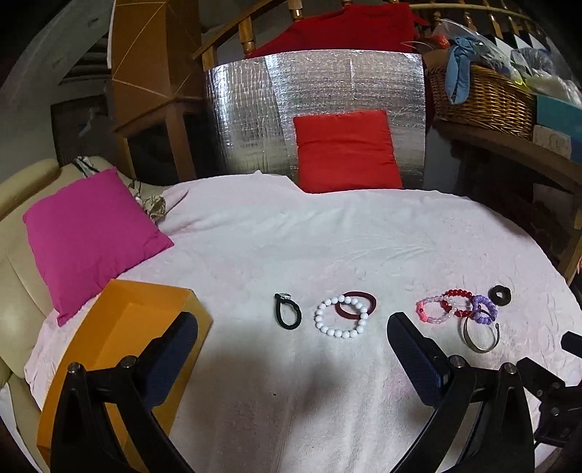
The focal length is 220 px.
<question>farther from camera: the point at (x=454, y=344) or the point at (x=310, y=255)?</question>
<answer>the point at (x=310, y=255)</answer>
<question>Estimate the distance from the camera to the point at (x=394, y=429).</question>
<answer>5.6 inches</answer>
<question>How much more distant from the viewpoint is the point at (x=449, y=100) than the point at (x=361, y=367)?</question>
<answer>10.7 inches</answer>
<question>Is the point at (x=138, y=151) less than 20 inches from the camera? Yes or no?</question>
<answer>no</answer>
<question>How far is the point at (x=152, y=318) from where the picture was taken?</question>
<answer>11.5 inches</answer>
